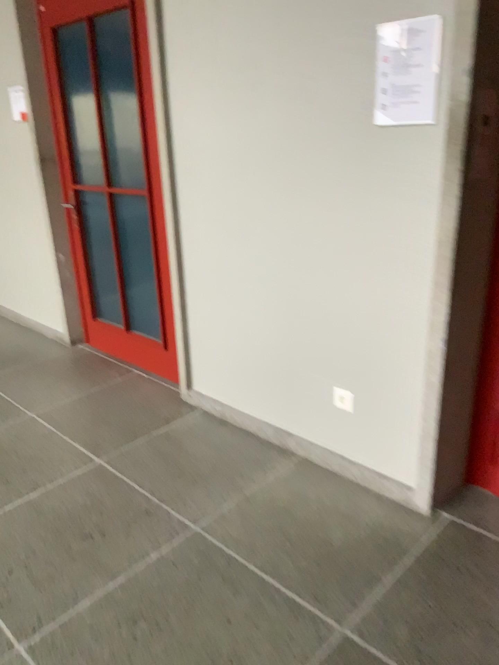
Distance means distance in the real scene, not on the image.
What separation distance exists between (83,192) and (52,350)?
3.78ft

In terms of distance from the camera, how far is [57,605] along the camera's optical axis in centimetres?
176

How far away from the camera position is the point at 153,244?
293 cm

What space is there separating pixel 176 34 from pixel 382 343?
160 centimetres

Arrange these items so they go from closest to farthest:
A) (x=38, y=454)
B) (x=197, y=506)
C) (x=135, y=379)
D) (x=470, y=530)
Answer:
(x=470, y=530), (x=197, y=506), (x=38, y=454), (x=135, y=379)

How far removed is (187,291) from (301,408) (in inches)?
33.7

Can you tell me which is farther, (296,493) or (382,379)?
(296,493)

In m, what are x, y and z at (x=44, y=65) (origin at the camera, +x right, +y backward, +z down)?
(-1.20, -3.24, -1.53)

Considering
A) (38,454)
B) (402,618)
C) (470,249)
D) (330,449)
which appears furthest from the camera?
(38,454)

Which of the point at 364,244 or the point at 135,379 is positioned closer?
the point at 364,244

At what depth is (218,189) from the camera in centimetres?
249

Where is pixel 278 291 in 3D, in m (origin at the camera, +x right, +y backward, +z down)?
(0.13, -2.40, -0.15)

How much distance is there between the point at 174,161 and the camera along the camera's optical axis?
104 inches

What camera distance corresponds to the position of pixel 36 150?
3.63m

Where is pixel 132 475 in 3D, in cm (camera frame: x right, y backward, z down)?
(-51, -242, 66)

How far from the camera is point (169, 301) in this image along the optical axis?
2.97 metres

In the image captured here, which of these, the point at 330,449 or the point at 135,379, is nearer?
the point at 330,449

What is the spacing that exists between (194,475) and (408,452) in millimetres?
913

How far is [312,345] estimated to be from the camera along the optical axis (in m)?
2.34

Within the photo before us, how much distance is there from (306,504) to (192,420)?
86 centimetres

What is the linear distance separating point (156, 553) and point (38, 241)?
8.91ft

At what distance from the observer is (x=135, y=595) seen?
1.79m

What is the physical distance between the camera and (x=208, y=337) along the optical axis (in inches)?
112
